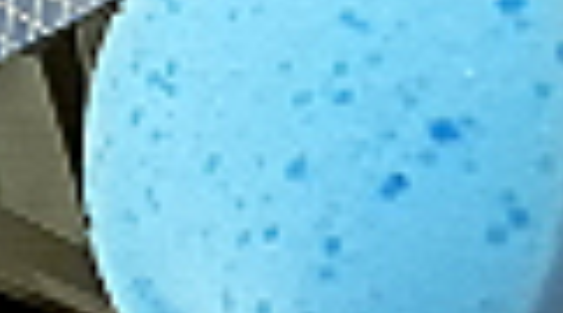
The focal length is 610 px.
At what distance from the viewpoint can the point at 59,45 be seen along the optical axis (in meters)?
0.533

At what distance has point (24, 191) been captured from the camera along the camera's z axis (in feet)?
1.820

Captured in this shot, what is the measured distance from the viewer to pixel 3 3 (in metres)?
0.892

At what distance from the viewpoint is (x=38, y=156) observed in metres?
0.537

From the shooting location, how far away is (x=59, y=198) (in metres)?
0.529

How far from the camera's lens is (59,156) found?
522 millimetres

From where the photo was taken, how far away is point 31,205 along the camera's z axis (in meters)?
0.552
